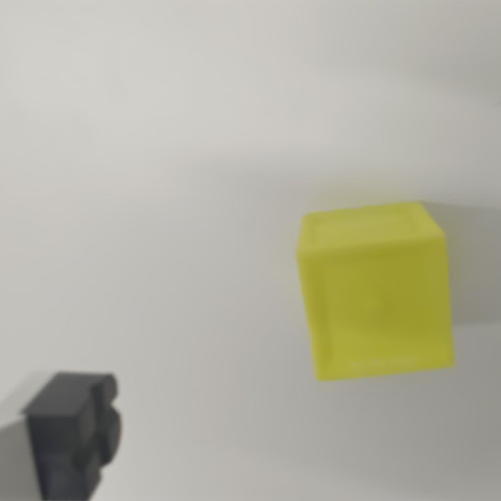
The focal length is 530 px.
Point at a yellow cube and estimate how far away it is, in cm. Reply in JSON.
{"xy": [372, 261], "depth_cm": 19.4}
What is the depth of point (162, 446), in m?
0.275
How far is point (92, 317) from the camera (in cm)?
25.5
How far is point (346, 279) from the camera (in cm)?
19.6
